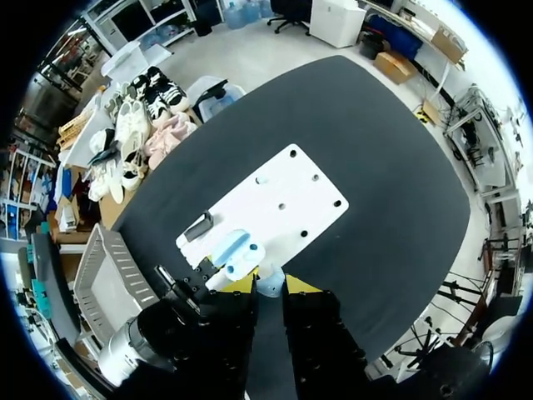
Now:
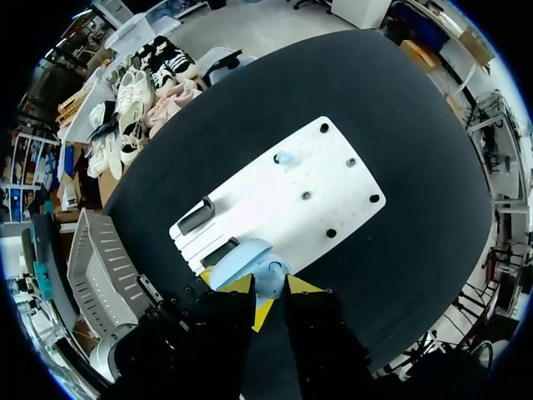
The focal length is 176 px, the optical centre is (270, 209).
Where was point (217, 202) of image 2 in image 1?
[215, 215]
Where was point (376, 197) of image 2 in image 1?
[339, 202]
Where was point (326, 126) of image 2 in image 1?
[294, 152]
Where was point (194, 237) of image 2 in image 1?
[197, 244]
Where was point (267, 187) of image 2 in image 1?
[252, 202]
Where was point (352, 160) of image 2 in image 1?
[316, 176]
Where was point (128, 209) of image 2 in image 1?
[137, 226]
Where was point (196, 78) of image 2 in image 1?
[188, 110]
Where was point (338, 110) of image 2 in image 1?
[305, 136]
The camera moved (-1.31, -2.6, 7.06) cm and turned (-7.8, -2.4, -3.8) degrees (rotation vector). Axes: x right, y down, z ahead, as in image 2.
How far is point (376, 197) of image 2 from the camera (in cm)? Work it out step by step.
Same point in image 1: (339, 202)
Lens distortion: too large to triangulate
Estimated depth ≈ 21.3 cm
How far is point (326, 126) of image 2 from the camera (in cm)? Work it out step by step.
Same point in image 1: (294, 152)
Lens distortion: too large to triangulate
Estimated depth ≈ 21.6 cm
